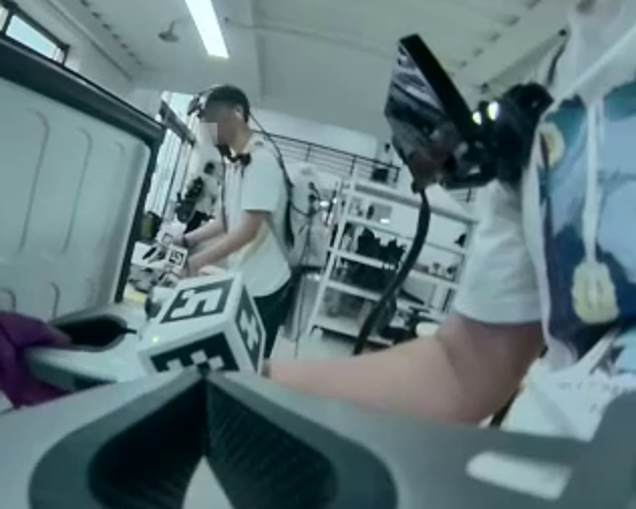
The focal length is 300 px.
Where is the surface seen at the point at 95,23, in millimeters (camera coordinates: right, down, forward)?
(-2155, -2540, 2095)

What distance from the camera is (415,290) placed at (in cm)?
435.0

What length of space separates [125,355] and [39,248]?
14.8 centimetres

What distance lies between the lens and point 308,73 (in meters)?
3.104

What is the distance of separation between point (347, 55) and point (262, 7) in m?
0.928

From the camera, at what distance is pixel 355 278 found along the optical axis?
370.2 cm

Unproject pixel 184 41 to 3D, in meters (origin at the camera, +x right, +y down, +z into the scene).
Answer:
(-1.292, -2.366, 2.634)

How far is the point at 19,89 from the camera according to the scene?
0.452 feet

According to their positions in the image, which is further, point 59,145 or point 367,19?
point 367,19

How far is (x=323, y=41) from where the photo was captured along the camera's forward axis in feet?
7.892

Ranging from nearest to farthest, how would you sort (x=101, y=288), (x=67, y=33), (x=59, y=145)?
(x=59, y=145)
(x=101, y=288)
(x=67, y=33)

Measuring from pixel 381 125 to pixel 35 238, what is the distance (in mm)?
4116

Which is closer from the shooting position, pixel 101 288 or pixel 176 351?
pixel 176 351

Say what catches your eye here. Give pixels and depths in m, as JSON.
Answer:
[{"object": "cloth", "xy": [3, 345], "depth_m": 0.141}]

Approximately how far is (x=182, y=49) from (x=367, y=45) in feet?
6.780

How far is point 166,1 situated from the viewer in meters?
1.931

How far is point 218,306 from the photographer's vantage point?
7.54 inches

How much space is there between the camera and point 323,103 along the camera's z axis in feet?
12.614
